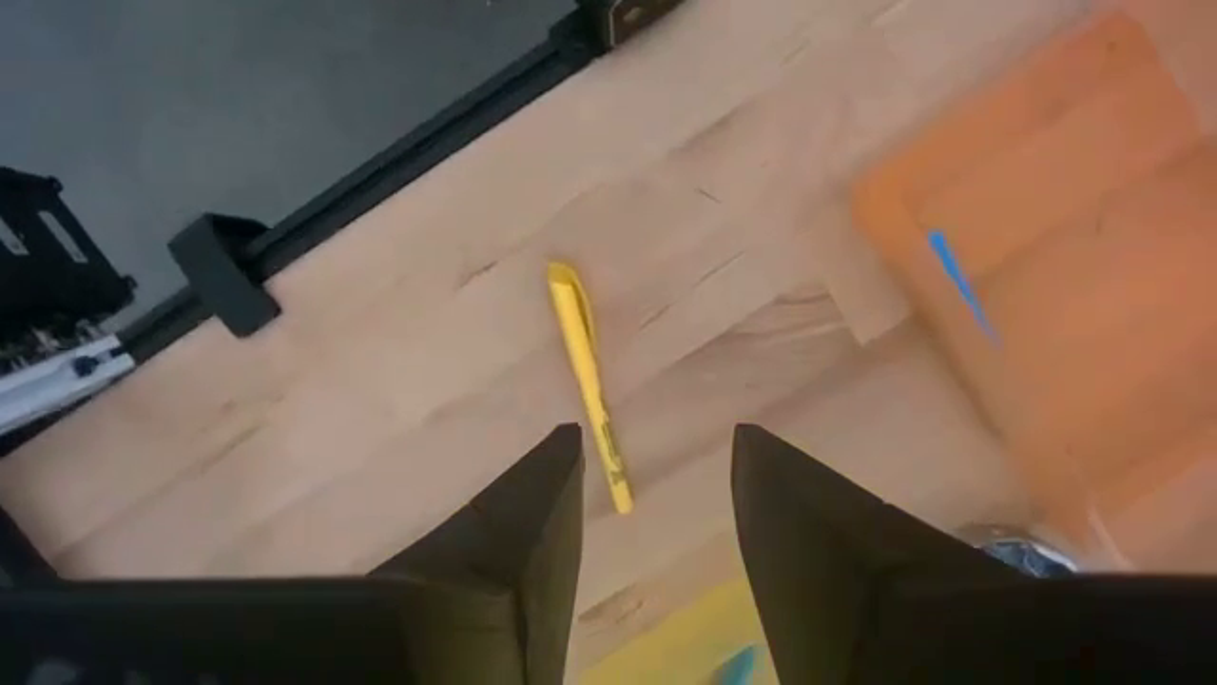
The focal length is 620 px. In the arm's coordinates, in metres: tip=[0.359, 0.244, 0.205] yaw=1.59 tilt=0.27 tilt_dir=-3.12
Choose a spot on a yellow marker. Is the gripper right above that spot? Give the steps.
Yellow marker: at (592, 387)
Spot straight below the gripper: (624, 345)
Error right in the image ≈ -0.016 m
Error up in the image ≈ -0.021 m
Image right, in the arm's axes = (cos(yaw), sin(yaw)) = (cos(1.59), sin(1.59)) = (-0.019, 1.000)
Image up, in the arm's axes = (-sin(yaw), cos(yaw)) = (-1.000, -0.019)
Move = error right × image right + error up × image up = -0.016 × (-0.019, 1.000) + (-0.021) × (-1.000, -0.019) = (0.021, -0.016) m
Goal = tip + move = (0.359, 0.244) + (0.021, -0.016) = (0.380, 0.228) m
Distance to move = √(0.021² + (-0.016)²) = 0.026 m
Lined up (within 0.02 m)? 0.026 ≥ 0.02, so no
